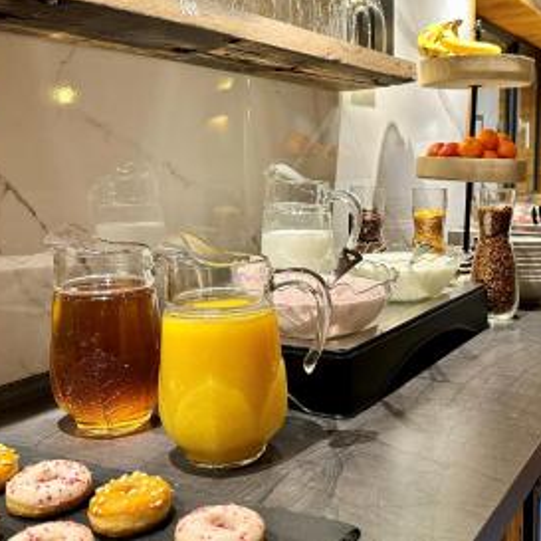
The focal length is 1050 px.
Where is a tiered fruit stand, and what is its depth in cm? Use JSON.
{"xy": [474, 82], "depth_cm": 201.5}
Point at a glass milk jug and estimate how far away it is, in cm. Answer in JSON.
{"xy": [304, 222], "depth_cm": 167.0}
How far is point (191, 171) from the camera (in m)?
1.640
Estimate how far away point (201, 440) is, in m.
1.133
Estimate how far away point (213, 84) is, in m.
1.676
